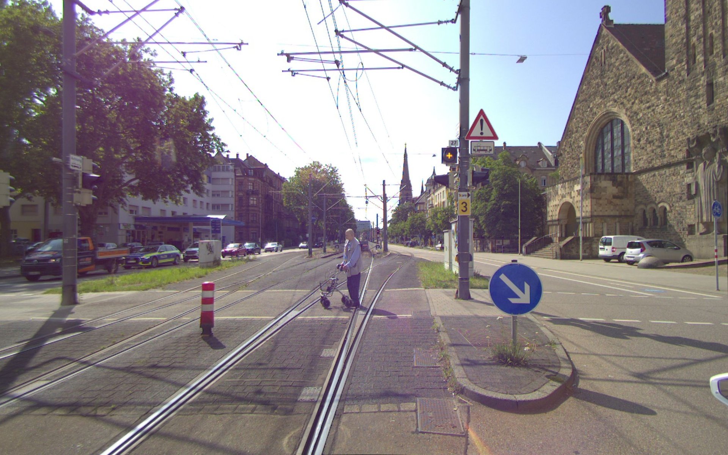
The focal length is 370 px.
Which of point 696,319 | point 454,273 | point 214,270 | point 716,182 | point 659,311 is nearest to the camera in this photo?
point 696,319

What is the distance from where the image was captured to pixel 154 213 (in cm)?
5484

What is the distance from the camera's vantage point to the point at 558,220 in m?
36.2

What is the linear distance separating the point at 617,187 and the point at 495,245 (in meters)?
16.8

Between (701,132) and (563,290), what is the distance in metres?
22.4

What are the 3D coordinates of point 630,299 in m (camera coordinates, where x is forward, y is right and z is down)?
(9.10, 6.43, 1.62)

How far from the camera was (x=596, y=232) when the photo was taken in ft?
101

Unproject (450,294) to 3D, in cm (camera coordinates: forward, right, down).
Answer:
(926, 208, 152)

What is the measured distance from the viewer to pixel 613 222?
31168mm

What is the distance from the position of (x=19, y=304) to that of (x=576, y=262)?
989 inches

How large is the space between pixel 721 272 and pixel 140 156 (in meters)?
45.2

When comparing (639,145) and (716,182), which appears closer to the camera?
(716,182)

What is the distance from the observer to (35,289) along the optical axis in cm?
1125

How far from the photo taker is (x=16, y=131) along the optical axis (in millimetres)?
26142

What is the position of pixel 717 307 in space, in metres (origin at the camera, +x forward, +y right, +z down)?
(8.56, 8.05, 1.70)

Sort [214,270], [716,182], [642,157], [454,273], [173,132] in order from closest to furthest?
[454,273] < [214,270] < [716,182] < [642,157] < [173,132]

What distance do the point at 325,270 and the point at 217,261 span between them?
783 cm

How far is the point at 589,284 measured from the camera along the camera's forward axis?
12178mm

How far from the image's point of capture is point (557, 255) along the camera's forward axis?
29.5 metres

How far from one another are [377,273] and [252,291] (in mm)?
5823

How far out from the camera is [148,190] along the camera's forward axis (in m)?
34.1

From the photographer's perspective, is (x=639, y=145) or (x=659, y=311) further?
(x=639, y=145)

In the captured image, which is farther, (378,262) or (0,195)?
(378,262)
